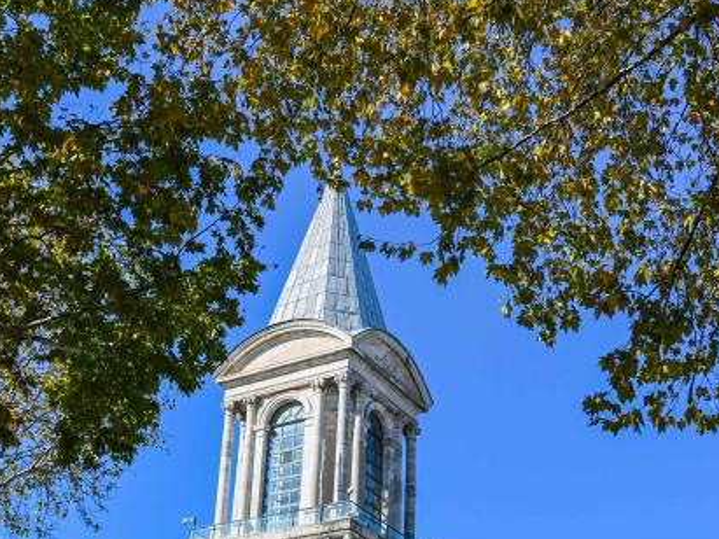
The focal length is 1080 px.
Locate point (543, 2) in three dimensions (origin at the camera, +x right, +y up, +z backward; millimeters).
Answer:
(1519, 2208, -9525)

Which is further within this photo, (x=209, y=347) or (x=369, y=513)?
(x=369, y=513)

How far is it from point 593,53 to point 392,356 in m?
22.2

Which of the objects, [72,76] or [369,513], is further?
[369,513]

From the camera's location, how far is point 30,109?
964 centimetres

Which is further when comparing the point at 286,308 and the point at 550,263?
the point at 286,308

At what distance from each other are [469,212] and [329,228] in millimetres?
25524

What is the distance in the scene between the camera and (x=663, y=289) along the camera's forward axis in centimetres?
1082

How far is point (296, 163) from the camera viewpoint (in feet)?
35.8

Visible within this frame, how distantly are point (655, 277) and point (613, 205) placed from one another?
3.19ft

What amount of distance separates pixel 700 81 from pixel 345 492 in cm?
1966

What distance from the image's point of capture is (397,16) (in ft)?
35.4

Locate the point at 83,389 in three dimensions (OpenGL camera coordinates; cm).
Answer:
(-276, -120, -1058)

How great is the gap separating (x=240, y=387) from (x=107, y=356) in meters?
21.8

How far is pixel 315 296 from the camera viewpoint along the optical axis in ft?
109

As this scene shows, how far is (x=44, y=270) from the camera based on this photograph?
988 centimetres

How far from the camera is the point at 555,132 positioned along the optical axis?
1134 cm

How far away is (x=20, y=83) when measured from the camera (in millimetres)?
9495

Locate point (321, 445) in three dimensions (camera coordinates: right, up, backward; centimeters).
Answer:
(-109, -490, -2971)

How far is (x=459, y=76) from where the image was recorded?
11219 millimetres

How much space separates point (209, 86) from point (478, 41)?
2.59 meters
